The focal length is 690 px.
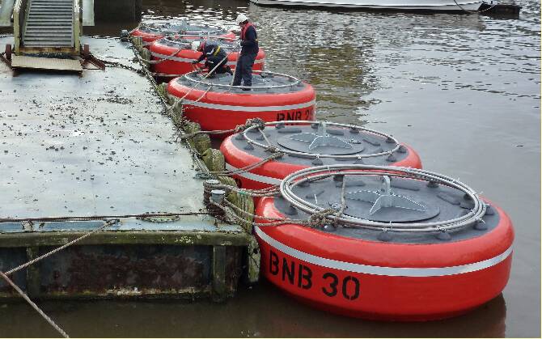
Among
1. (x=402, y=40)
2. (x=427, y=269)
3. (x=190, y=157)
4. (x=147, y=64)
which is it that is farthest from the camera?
(x=402, y=40)

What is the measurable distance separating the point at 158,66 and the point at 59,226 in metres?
11.9

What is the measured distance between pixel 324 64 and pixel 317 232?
17.5 m

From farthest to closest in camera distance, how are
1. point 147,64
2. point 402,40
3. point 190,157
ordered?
point 402,40 → point 147,64 → point 190,157

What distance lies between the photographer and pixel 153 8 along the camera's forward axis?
40438mm

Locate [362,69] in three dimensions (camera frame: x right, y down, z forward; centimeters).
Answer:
(304, -336, 2303)

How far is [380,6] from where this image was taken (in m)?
43.0

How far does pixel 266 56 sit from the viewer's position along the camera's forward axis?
2509 centimetres

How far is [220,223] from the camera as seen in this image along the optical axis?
24.8 ft

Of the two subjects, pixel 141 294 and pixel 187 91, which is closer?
pixel 141 294

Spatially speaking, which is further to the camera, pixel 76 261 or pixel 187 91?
pixel 187 91

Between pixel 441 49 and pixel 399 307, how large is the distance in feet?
72.5

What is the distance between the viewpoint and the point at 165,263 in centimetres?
731

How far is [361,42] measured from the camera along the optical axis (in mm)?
29406

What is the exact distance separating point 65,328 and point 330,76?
1604cm

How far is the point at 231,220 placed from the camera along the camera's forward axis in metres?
7.62

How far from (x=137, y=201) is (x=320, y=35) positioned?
2473 centimetres

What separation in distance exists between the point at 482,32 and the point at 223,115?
928 inches

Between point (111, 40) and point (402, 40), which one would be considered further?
point (402, 40)

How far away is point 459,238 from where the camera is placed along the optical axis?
701 centimetres

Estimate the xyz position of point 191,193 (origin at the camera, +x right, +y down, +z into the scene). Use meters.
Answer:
(-0.97, 0.30, 8.38)

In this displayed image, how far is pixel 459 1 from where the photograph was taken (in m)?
43.5

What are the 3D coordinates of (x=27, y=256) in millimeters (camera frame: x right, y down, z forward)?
(-2492, 885, 7035)
